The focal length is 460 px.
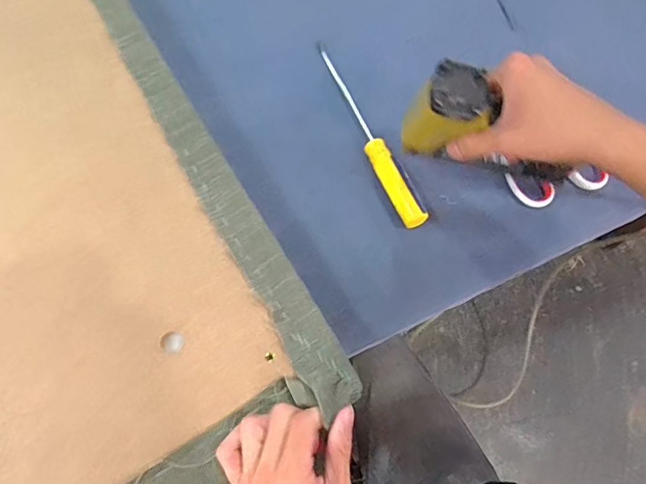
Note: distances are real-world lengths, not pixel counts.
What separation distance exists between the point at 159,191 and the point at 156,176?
18 millimetres

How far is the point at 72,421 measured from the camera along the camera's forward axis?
37.7 cm

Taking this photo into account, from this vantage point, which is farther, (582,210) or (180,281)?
(582,210)

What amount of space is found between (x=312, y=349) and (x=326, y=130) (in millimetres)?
270

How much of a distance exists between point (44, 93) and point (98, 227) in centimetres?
17.8

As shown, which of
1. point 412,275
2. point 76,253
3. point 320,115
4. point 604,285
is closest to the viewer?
point 76,253

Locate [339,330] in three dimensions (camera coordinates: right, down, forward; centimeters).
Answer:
(1.7, 9.0, 47.4)

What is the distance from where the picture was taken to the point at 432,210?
0.52m

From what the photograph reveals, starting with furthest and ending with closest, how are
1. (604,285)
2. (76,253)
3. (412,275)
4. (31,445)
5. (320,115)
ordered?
1. (604,285)
2. (320,115)
3. (412,275)
4. (76,253)
5. (31,445)

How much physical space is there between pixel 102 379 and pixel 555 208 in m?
0.49

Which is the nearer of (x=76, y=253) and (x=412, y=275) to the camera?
(x=76, y=253)

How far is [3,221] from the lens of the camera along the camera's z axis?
438mm

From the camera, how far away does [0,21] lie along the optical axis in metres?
0.54

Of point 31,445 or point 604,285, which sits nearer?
point 31,445

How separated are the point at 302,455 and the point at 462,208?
0.32 m

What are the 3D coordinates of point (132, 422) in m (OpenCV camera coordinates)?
(-0.154, 0.147, 0.380)

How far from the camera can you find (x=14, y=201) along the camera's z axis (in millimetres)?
448

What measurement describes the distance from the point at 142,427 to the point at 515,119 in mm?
392

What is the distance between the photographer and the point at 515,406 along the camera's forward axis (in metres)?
1.15

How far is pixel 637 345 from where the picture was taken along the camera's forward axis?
4.024 ft

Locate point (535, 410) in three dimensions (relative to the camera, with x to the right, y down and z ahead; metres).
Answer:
(0.531, 0.422, 1.147)

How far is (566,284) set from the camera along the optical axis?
1.30 m

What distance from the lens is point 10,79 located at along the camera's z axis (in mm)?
506
